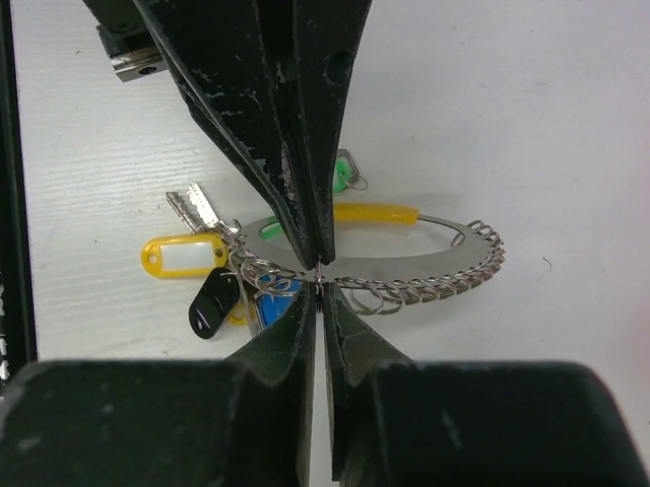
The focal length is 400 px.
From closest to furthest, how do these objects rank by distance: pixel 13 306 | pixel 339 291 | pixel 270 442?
pixel 270 442, pixel 339 291, pixel 13 306

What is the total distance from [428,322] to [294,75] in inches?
7.24

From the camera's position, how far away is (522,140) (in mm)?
261

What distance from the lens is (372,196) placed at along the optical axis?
24.2cm

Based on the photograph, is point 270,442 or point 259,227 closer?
point 270,442

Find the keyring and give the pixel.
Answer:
(406,269)

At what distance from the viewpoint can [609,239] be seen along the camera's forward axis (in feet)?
0.868

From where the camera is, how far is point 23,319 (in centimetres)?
20.8

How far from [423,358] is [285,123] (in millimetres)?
179

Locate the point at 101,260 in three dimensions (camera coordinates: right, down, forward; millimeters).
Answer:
(-123, 8, 216)

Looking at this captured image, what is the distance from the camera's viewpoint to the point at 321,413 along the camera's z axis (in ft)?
0.741

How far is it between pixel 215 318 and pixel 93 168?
10.9 cm

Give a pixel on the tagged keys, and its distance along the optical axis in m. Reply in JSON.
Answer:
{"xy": [183, 256], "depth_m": 0.220}

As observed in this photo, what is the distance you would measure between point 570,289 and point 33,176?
1.082 feet

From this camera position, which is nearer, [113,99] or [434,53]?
[113,99]

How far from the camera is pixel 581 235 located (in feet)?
0.859

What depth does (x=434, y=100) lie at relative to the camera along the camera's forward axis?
0.254 meters

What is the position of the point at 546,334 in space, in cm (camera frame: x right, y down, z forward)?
(14.2, 5.7, 25.2)

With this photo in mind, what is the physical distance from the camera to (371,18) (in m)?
0.253
